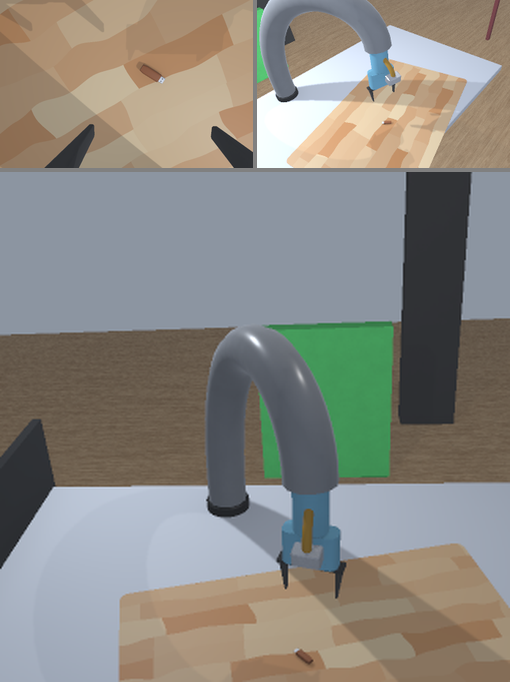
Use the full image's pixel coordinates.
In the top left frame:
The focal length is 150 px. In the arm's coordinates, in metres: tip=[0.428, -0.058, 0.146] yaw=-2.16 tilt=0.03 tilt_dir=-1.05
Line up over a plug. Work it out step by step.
Plug: at (151, 74)
Spot straight below the gripper: (144, 89)
Offset right in the image: about 0.009 m
Offset up in the image: about 0.023 m
Image right, in the arm's axes = (cos(yaw), sin(yaw)) = (cos(-2.16), sin(-2.16)) = (-0.556, -0.831)
Image up, in the arm's axes = (-sin(yaw), cos(yaw)) = (0.831, -0.556)
Move = offset right * image right + offset up * image up = 0.009 * (-0.556, -0.831) + 0.023 * (0.831, -0.556) = (0.014, -0.020) m
Goal = tip + move = (0.428, -0.058) + (0.014, -0.020) = (0.442, -0.078) m
Length of the move = sqrt(0.014^2 + (-0.020)^2) = 0.024 m
Lined up before moving (within 0.02 m)? 0.024 >= 0.02, so no
